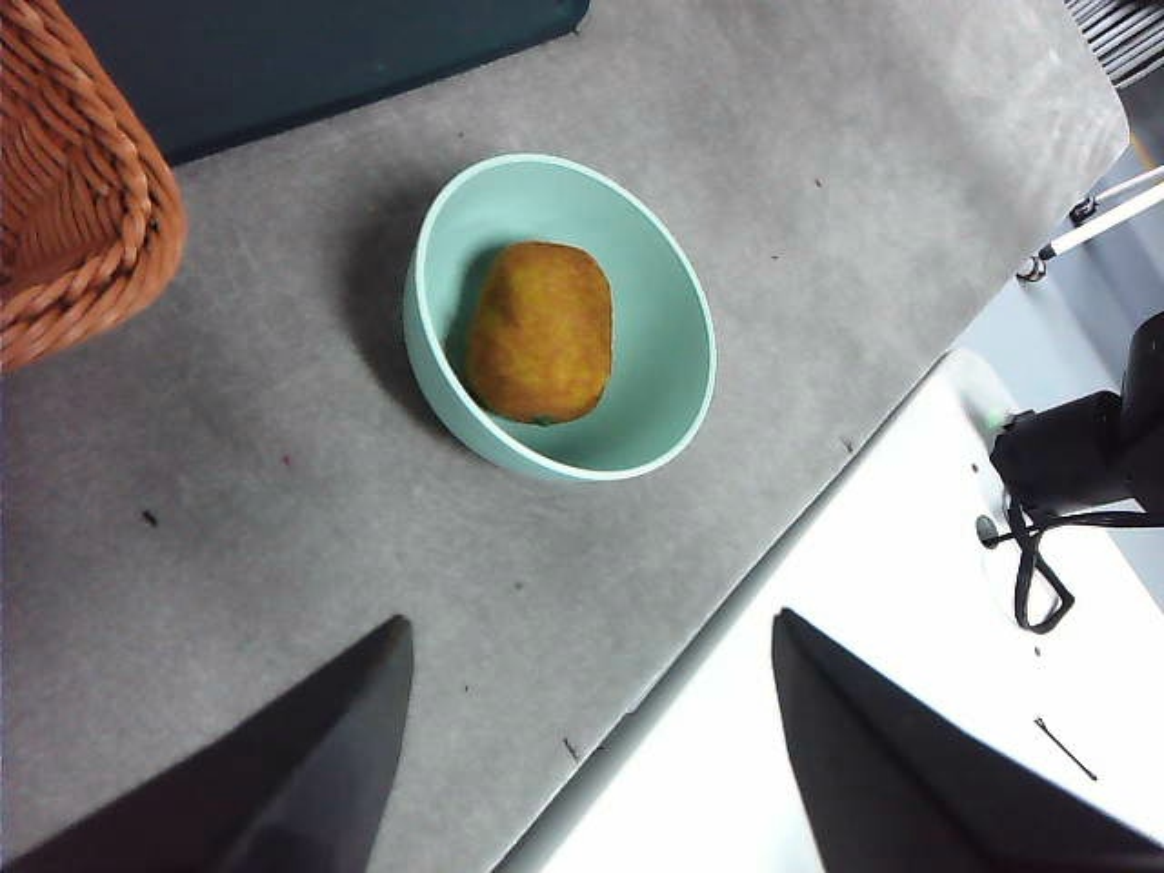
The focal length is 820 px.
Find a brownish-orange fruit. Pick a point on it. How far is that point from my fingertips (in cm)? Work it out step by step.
Where the fingertips would meet: pixel (602, 636), depth ~ 12.3 cm
Brownish-orange fruit: pixel (541, 331), depth ~ 29.0 cm
Ahead = object depth - fingertip depth = 29.0 - 12.3 = 16.7 cm
Right of the fingertips ~ -2.0 cm
Down from the fingertips ~ -6.7 cm
Straight-line distance = sqrt(ahead**2 + right**2 + down**2) = sqrt(16.7**2 + (-2.0)**2 + (-6.7)**2) = 18.1 cm
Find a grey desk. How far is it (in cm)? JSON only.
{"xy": [275, 548], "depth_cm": 26.2}
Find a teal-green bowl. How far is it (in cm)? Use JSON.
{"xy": [664, 310], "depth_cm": 33.4}
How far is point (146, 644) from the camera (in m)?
0.236
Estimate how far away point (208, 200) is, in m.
0.283
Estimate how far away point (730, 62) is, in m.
0.471
